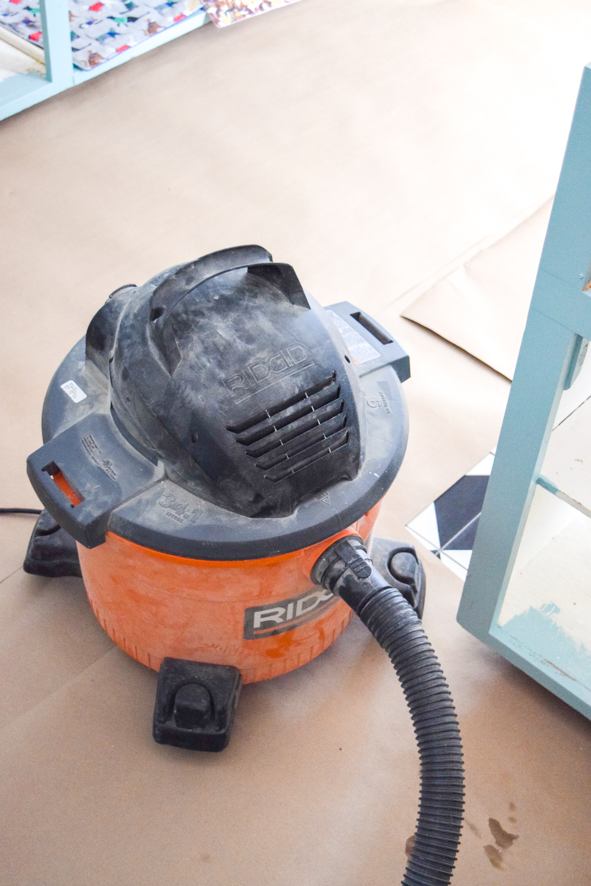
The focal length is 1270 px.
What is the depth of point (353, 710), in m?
1.758
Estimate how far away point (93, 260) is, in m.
2.409
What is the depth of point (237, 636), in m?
1.623
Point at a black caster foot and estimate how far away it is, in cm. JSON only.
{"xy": [195, 704], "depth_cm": 162.7}
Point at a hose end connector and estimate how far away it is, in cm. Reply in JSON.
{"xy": [348, 572], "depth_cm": 153.3}
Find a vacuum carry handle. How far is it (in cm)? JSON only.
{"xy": [217, 268], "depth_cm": 150.8}
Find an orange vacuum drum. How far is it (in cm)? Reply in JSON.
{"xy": [216, 605], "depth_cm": 156.9}
